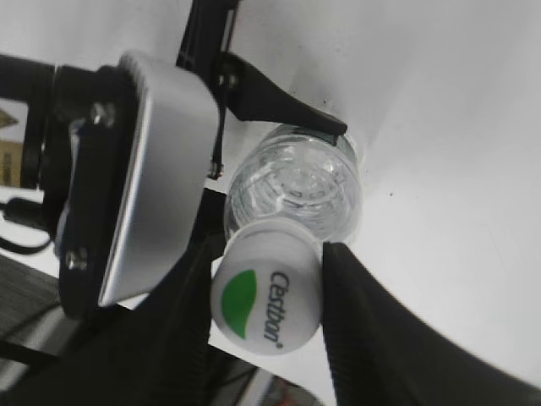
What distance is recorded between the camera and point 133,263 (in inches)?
4.61

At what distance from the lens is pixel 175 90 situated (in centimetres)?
10.6

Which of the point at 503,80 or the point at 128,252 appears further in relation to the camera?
the point at 503,80

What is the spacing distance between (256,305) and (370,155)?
0.18m

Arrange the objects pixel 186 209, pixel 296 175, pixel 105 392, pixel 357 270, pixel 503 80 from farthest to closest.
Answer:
1. pixel 503 80
2. pixel 296 175
3. pixel 186 209
4. pixel 357 270
5. pixel 105 392

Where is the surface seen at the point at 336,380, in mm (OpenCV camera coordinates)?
(16, 48, 104)

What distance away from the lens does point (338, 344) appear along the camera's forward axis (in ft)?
0.33

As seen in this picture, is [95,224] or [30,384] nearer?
[30,384]

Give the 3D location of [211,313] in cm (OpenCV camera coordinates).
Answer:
(-1.6, 3.4, 11.2)

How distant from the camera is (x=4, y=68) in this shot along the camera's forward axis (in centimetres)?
15.5

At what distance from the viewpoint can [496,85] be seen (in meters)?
0.24

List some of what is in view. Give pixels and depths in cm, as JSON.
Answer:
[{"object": "cap", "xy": [269, 296], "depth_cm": 10.6}]

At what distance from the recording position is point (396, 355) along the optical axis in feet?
0.22

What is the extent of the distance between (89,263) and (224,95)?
0.10 metres

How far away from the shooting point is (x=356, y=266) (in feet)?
0.33

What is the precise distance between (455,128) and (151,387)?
0.24m

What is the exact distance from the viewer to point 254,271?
107 mm

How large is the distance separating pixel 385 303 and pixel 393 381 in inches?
1.00
